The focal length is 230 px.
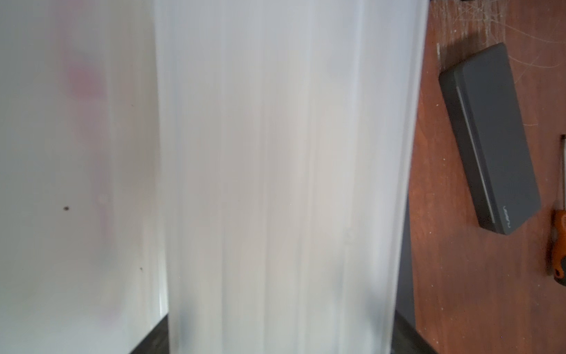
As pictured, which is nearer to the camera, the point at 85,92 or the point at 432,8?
the point at 85,92

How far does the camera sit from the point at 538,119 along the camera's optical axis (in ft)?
1.006

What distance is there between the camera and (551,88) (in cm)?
30.7

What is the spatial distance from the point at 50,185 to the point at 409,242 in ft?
0.910

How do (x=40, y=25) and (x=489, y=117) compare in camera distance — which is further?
(x=489, y=117)

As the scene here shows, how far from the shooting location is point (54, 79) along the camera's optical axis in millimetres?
90

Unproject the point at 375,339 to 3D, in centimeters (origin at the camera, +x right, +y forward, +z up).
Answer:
(2.7, 6.7, -4.4)

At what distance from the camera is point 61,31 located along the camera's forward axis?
90mm

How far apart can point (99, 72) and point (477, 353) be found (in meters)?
0.493

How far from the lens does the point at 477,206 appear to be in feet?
0.938

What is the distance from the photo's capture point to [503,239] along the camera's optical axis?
0.313m

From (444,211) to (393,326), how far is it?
255 millimetres

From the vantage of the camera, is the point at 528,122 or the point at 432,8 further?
the point at 528,122

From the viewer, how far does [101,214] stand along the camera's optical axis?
10.1cm

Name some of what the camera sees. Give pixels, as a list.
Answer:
- held case (279,176)

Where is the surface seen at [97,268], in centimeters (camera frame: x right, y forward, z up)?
(-8.2, 10.2, -3.8)

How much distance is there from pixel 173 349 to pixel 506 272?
0.432m

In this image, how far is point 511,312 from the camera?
0.334 m
